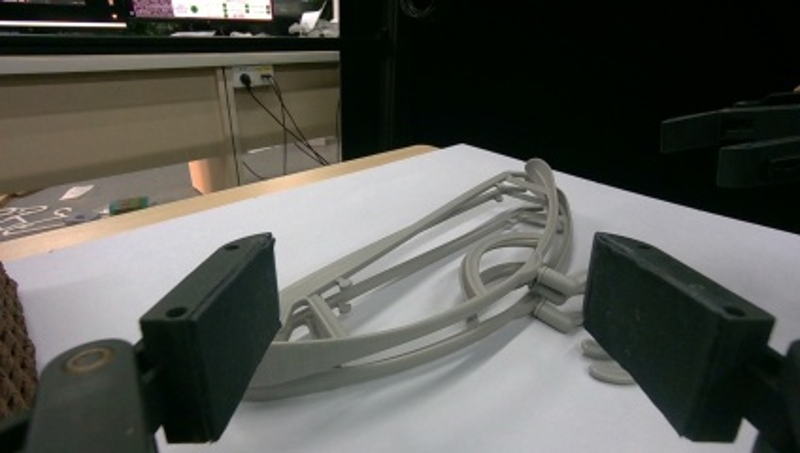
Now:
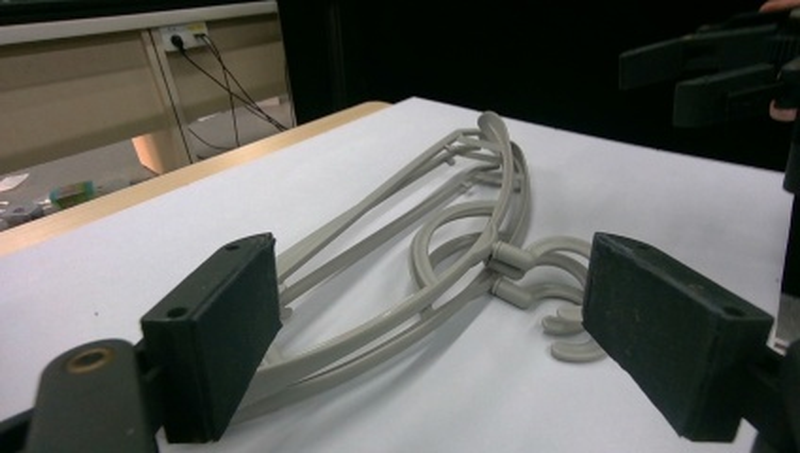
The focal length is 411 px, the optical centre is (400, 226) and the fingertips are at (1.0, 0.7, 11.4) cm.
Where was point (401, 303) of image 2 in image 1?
[450, 308]
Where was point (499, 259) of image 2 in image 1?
[543, 283]
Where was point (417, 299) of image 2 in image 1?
[465, 306]
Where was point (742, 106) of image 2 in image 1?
[784, 171]
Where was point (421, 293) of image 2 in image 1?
[468, 302]
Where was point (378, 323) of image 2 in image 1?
[427, 322]
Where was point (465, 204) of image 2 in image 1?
[513, 234]
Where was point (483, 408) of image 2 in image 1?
[524, 412]
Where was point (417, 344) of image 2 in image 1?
[464, 350]
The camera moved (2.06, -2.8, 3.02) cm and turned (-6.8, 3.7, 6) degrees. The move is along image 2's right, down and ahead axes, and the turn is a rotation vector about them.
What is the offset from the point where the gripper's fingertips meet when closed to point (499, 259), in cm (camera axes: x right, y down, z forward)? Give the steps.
Match in image 1: (543, 283)
Lens distortion: small
With the camera's turn undone = (543, 283) rotated by (6.8, -3.7, -6) degrees = (515, 220)
Disparity in y = 220 - 259 = -39 px
Pixels from centre = 220 - 226 = -6 px
Depth = (focal length * move down - pixels from centre * move ahead) / disparity = (411 * (-2.8) - (-6) * 3.02) / (-39) = (-1150.8 - (-18.12)) / (-39) = -1132.68 / (-39) = 29.0 cm
Right of the camera = (x - centre x) * depth / focal length = (499 - 400) * 29.0 / 411 = 7.0 cm
Down from the camera = (y - centre y) * depth / focal length = (259 - 226) * 29.0 / 411 = 2.3 cm
Offset = (right, down, depth) - fingertips = (7.0, 2.3, 29.0) - (1.0, 0.7, 11.4) = (6.0, 1.6, 17.6) cm
Between the fingers? no
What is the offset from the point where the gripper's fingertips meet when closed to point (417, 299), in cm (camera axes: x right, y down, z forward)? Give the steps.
Match in image 1: (465, 306)
Lens distortion: small
With the camera's turn undone = (465, 306) rotated by (6.8, -3.7, -6) degrees = (443, 250)
Disparity in y = 250 - 299 = -49 px
Pixels from centre = 250 - 226 = 24 px
Depth = (focal length * move down - pixels from centre * move ahead) / disparity = (411 * (-2.8) - 24 * 3.02) / (-49) = (-1150.8 - 72.48) / (-49) = -1223.28 / (-49) = 25.0 cm
Right of the camera = (x - centre x) * depth / focal length = (417 - 400) * 25.0 / 411 = 1.0 cm
Down from the camera = (y - centre y) * depth / focal length = (299 - 226) * 25.0 / 411 = 4.4 cm
Offset = (right, down, depth) - fingertips = (1.0, 4.4, 25.0) - (1.0, 0.7, 11.4) = (0.0, 3.7, 13.6) cm
Between the fingers? no
